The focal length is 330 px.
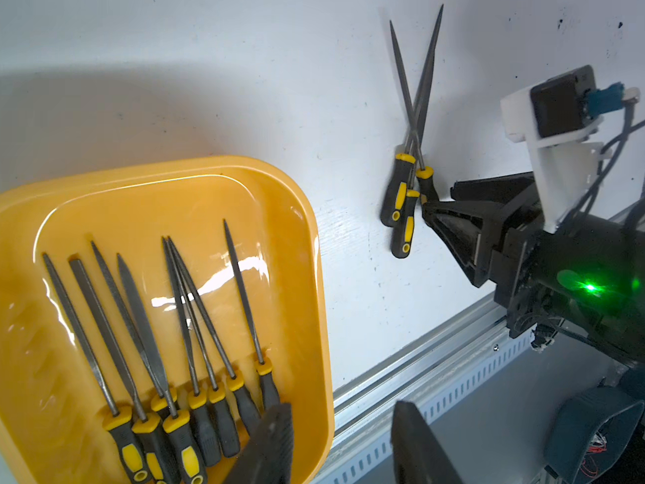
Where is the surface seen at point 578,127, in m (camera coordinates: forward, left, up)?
(0.174, -0.143, 0.060)

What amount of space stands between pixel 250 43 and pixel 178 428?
0.252 m

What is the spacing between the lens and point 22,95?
180 mm

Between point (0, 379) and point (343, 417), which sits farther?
point (343, 417)

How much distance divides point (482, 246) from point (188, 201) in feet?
0.703

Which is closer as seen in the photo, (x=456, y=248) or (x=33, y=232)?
(x=33, y=232)

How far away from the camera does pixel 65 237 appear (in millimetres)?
205

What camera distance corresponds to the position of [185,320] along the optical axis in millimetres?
247

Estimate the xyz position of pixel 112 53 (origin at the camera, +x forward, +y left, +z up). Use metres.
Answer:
(0.189, 0.115, 0.098)

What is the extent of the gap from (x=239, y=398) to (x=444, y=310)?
0.244 m

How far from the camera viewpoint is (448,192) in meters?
0.334

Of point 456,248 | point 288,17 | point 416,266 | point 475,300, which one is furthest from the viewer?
point 475,300

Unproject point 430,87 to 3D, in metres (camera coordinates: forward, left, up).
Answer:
(0.285, -0.097, 0.129)

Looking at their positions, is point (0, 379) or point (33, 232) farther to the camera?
point (33, 232)

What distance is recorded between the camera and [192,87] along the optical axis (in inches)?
8.27

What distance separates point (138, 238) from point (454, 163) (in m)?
0.281

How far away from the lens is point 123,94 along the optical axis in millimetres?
197

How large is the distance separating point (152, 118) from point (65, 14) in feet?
0.190

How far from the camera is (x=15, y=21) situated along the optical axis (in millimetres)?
170

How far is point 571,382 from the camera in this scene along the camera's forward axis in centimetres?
64.1

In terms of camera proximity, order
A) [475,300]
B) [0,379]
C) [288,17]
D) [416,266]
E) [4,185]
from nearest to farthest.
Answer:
[0,379] → [4,185] → [288,17] → [416,266] → [475,300]

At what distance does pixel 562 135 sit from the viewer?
0.589 feet

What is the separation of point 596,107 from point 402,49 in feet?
0.484
